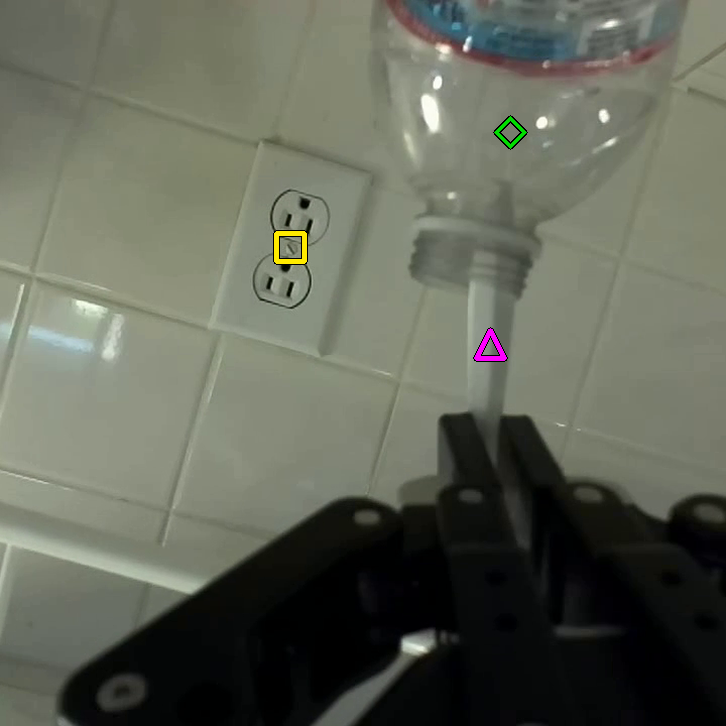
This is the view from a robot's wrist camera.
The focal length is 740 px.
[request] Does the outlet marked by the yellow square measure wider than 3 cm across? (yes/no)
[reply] Yes
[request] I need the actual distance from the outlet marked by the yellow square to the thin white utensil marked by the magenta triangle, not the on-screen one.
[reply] 28.5 cm
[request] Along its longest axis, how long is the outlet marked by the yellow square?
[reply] 11.1 cm
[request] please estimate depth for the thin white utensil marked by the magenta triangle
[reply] 16.5 cm
